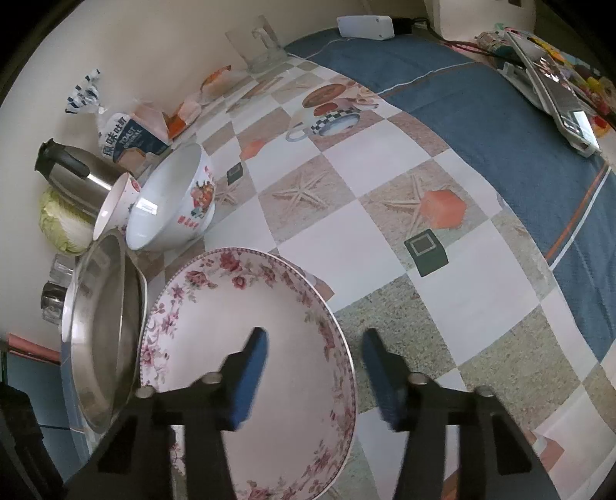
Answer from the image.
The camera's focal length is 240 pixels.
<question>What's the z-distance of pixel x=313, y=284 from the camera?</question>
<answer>14.9 cm</answer>
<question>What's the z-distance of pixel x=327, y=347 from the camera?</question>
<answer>12.0 cm</answer>
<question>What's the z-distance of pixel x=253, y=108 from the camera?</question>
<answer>26.4 cm</answer>
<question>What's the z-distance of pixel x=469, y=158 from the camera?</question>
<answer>13.2 cm</answer>
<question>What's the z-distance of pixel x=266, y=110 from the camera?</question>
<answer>24.7 cm</answer>
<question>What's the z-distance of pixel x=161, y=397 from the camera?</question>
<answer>6.6 cm</answer>
